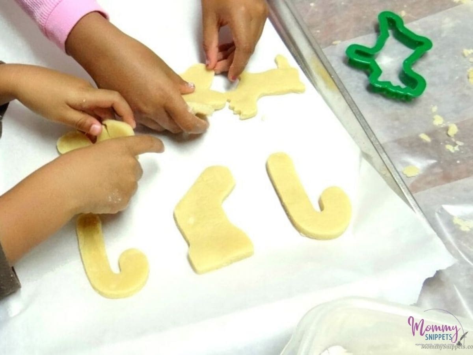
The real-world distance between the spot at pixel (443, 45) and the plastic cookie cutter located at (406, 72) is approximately 0.057m.
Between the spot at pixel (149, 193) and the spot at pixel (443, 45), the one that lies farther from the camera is the spot at pixel (443, 45).
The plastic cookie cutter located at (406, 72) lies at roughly 0.686m from the camera.
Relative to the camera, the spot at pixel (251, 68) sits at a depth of 0.663m.
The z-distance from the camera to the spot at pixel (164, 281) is 0.555m.
